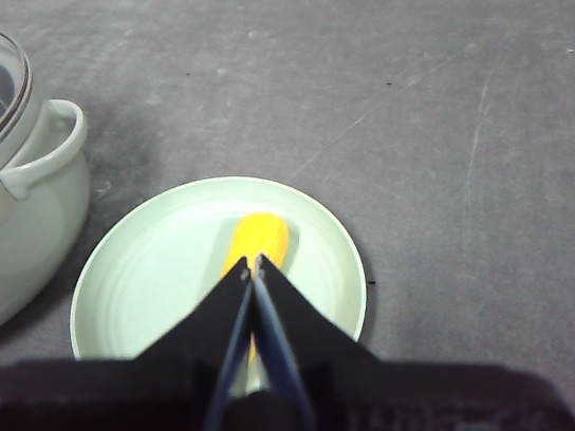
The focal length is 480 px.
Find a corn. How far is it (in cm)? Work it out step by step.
Position in the image: (260, 239)
Edge pixels: (229, 246), (288, 236)
Apparent size = √((288 - 229)² + (246 - 236)²) = 60 px
Actual size ≈ 4.4 cm
Depth = focal length × actual size / apparent size = 480 × 4.4 / 60 = 35.2 cm
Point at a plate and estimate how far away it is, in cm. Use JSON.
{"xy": [150, 273], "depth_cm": 36.4}
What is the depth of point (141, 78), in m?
0.559
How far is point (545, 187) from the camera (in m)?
0.390
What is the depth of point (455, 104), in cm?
47.3
